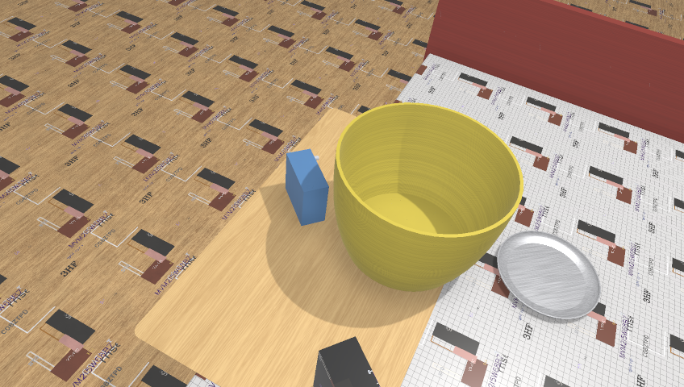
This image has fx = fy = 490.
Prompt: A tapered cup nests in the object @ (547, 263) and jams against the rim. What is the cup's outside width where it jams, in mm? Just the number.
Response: 156

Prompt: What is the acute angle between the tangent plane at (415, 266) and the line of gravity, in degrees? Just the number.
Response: 6

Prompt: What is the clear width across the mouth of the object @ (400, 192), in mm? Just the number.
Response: 244

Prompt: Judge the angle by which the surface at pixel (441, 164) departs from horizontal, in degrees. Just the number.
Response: 79

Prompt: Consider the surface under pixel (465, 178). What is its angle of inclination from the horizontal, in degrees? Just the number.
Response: 80

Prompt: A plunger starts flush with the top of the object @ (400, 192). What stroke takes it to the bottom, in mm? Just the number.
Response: 169

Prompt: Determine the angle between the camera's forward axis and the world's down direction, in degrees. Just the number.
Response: 42

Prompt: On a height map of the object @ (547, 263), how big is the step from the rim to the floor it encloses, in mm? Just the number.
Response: 9

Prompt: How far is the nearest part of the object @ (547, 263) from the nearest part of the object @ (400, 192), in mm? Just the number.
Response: 42

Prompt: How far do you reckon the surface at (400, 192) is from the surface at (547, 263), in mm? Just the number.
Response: 260

